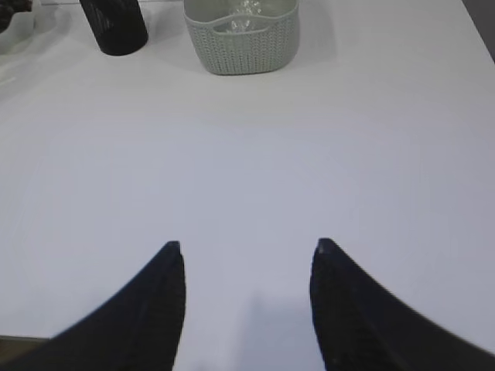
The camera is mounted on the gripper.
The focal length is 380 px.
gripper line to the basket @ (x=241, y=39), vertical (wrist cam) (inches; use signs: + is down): -1.0
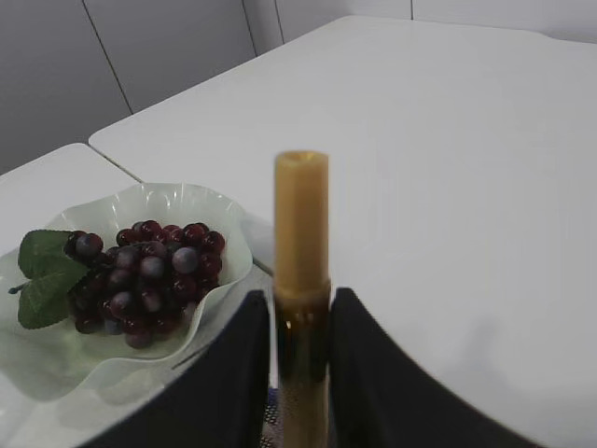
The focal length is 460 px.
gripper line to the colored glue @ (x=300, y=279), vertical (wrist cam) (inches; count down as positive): -0.7
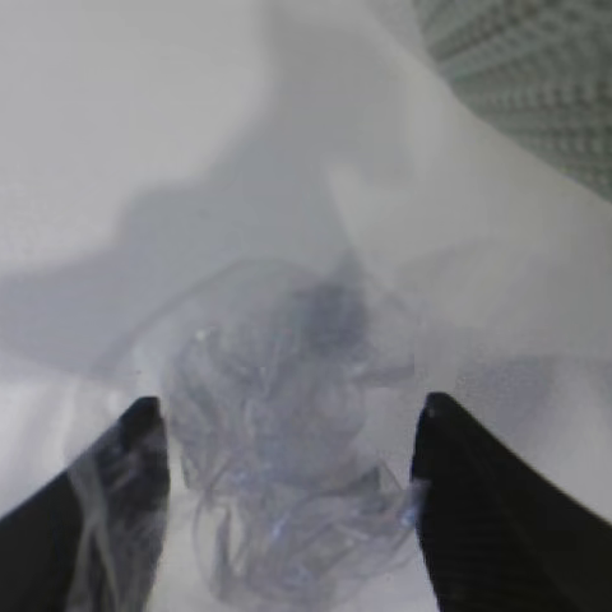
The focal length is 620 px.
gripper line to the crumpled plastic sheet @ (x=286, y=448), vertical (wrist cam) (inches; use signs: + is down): 0.4
